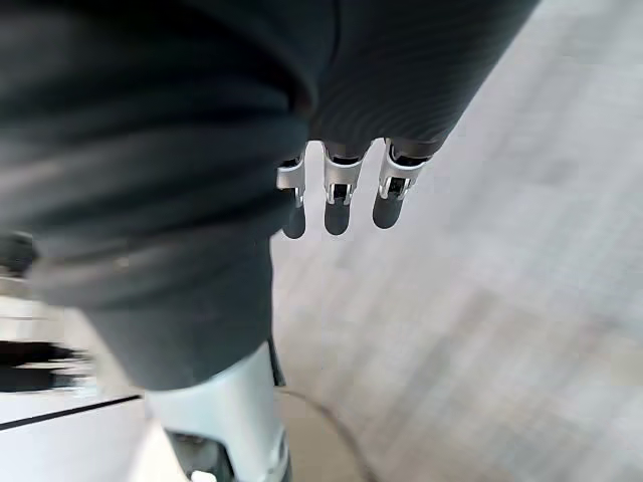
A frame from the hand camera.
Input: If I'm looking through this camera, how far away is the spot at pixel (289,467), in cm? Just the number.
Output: 14.1
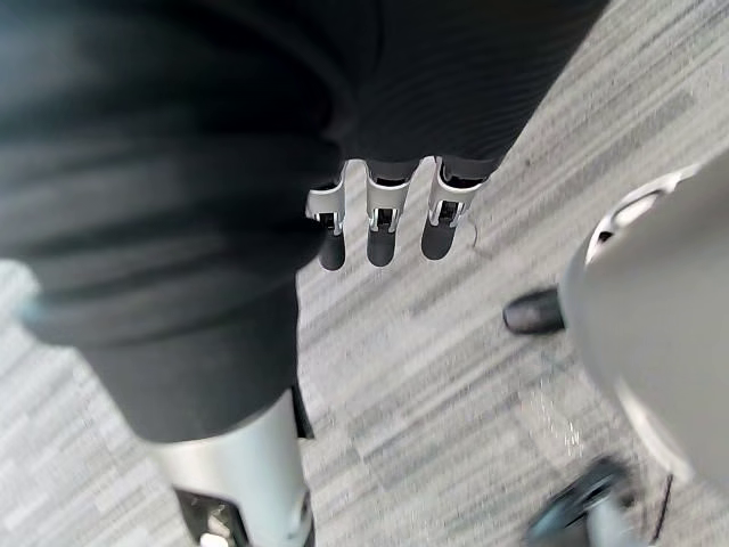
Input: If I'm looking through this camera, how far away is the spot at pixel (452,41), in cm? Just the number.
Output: 6.0
